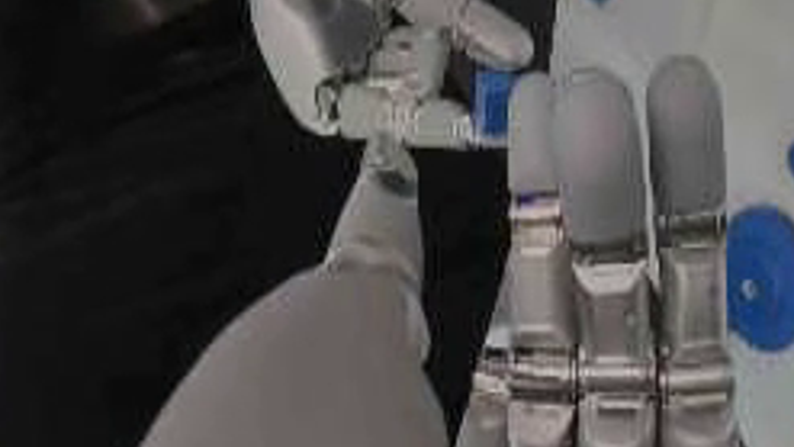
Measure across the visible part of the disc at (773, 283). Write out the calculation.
True size ≈ 5.7 cm
Endpoints: (773, 207), (773, 352)
Size in pixels = 352 − 207 = 145 px
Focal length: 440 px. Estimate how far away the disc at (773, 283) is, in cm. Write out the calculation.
Depth = focal length × true size / size in pixels = 440 × 5.7 / 145 = 17.3 cm
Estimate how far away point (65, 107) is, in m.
1.314
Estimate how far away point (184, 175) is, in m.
1.167
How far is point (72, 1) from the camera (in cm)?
110.0
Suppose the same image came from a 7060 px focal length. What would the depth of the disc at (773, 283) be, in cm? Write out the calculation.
Depth = focal length × true size / size in pixels = 7060 × 5.7 / 145 = 277.5 cm
